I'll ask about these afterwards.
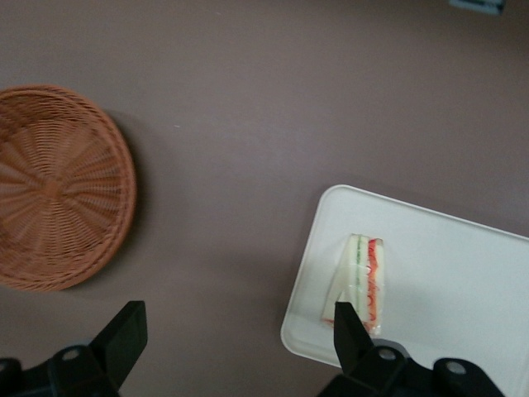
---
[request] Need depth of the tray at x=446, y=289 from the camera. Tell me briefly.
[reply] 47.6 cm from the camera.
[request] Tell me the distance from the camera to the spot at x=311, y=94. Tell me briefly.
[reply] Depth: 47.9 cm.
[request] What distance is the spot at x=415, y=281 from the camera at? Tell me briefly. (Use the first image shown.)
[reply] 47.8 cm from the camera.
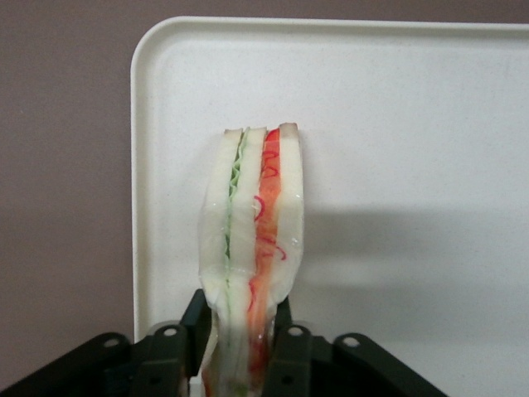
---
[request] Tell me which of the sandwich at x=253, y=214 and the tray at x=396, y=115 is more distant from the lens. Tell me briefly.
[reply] I think the tray.
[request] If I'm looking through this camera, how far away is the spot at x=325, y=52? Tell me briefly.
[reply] About 20.4 cm.
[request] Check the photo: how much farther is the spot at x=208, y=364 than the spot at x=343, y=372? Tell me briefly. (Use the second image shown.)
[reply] About 3.2 cm.
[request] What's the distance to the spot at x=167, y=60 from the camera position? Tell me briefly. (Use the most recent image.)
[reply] I'd estimate 20.8 cm.
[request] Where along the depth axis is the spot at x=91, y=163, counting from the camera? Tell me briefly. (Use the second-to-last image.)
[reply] About 48.3 cm from the camera.
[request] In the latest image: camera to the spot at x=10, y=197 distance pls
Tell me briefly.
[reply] About 22.6 cm from the camera.
